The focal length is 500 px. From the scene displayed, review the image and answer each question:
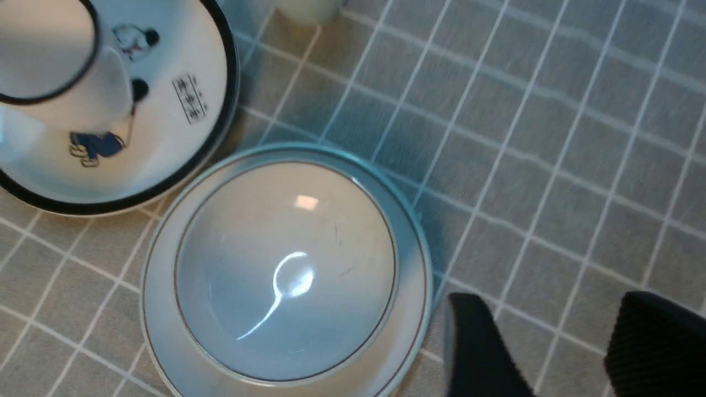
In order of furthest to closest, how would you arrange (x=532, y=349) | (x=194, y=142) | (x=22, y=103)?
(x=194, y=142), (x=532, y=349), (x=22, y=103)

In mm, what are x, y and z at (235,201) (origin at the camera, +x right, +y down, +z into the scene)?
(-76, -2, 316)

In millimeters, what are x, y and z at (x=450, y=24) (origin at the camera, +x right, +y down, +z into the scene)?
(71, -133, 369)

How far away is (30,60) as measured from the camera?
0.30 metres

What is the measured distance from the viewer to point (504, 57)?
1.187 feet

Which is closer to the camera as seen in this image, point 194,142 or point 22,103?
point 22,103

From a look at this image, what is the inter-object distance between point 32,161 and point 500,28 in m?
0.34

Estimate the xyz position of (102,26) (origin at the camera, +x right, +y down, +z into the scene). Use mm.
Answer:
(-145, -102, 286)

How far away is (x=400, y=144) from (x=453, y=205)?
0.187 ft

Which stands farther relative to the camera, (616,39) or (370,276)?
(616,39)

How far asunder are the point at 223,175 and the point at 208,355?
0.378ft

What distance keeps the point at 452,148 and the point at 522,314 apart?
12.0 cm

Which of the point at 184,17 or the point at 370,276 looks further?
the point at 184,17

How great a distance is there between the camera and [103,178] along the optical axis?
1.133ft

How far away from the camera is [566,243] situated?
0.33 meters

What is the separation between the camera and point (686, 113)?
34.7cm

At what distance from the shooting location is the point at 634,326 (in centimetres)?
10.3

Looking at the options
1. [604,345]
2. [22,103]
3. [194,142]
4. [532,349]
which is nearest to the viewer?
[604,345]

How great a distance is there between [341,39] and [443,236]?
0.16 meters

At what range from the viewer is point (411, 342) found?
0.30 metres

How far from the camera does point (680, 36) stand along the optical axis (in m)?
0.36

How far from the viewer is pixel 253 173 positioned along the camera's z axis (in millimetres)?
302

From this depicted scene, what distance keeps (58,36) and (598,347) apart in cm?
32.6
